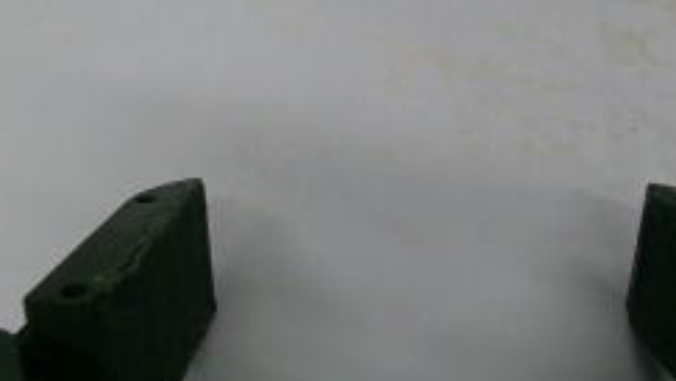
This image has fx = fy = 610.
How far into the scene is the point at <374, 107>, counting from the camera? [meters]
Approximately 0.130 meters.
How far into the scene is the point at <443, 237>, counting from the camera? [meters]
Approximately 0.115 meters.
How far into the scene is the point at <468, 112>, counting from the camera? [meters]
Approximately 0.129 meters.
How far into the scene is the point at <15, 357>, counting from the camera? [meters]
Approximately 0.062 meters.
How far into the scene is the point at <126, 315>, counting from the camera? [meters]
Approximately 0.068 meters.
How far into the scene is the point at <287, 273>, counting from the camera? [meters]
Approximately 0.112 meters.
